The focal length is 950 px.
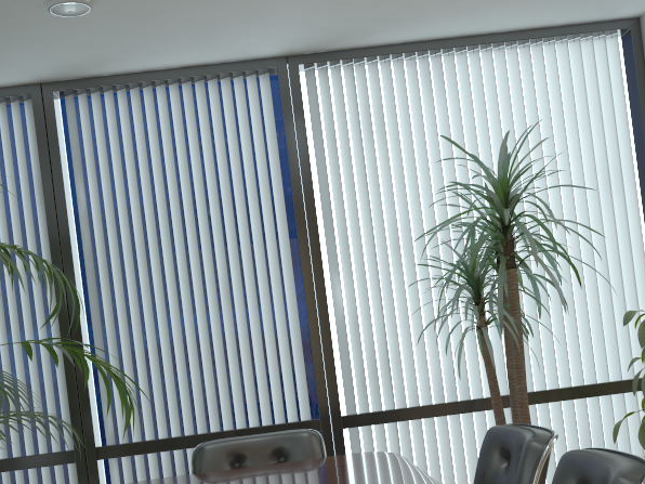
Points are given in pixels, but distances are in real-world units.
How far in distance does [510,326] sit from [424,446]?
1.06m

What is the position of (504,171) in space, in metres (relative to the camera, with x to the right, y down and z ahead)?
(0.95, -0.36, 5.00)

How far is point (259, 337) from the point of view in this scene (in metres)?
5.96

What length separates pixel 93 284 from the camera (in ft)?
19.6

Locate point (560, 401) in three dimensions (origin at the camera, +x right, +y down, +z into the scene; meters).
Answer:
(1.49, 1.00, 5.91)

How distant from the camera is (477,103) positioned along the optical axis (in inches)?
243

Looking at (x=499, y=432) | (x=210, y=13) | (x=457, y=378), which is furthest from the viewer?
(x=457, y=378)

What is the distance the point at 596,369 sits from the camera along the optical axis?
6.04 m

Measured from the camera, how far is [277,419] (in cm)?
594

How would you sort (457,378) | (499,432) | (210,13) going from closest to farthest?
(499,432), (210,13), (457,378)

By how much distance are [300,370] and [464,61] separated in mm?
2225

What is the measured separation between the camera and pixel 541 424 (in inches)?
236

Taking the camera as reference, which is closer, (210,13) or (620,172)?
(210,13)

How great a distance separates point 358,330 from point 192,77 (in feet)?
6.18

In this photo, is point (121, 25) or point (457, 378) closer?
point (121, 25)

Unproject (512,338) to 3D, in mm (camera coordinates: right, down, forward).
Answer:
(1029, 522, 5130)

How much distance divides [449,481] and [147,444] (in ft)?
6.24

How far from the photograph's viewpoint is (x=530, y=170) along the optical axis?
6108 mm

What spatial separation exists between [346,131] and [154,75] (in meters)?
1.24

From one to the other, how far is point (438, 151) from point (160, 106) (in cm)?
177

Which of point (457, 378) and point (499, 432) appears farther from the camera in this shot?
point (457, 378)

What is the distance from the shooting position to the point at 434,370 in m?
5.99

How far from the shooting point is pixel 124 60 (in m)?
5.73
